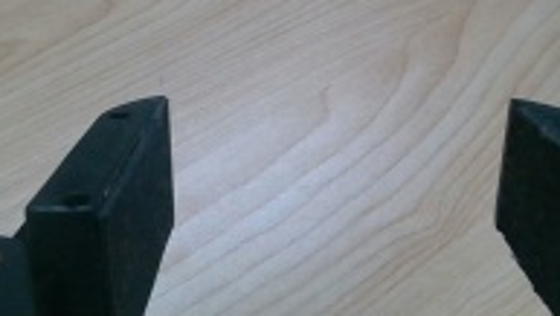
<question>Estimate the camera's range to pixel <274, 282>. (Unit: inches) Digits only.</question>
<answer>8.9</answer>
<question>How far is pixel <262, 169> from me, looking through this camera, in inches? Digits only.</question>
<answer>9.8</answer>
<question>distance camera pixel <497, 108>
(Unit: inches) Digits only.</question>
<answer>11.3</answer>
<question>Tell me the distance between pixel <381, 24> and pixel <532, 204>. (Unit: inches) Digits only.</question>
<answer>8.8</answer>
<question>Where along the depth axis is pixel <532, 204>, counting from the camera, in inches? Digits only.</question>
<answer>3.7</answer>
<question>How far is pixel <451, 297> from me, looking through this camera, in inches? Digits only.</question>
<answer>9.1</answer>
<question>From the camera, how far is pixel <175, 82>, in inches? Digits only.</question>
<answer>10.5</answer>
